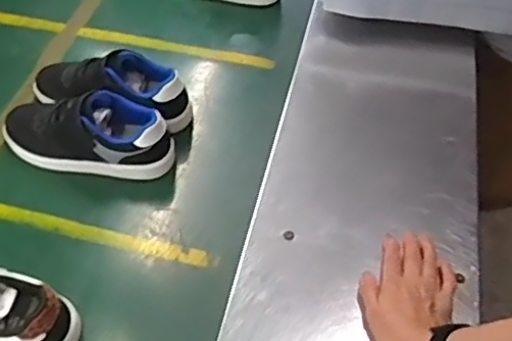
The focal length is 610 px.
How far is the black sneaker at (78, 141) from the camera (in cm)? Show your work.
Opposite edges: (3, 124), (175, 144)
Physical size across the line of sight ≈ 23.1 cm
Apparent size = √((175 − 3)² + (144 − 124)²) = 173 px
Depth = focal length × physical size ÷ apparent size = 610 × 23.1 ÷ 173 = 81.5 cm
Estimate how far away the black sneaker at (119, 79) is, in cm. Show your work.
Opposite edges: (34, 78), (193, 116)
Physical size across the line of sight ≈ 22.9 cm
Apparent size = √((193 − 34)² + (116 − 78)²) = 163 px
Depth = focal length × physical size ÷ apparent size = 610 × 22.9 ÷ 163 = 85.7 cm
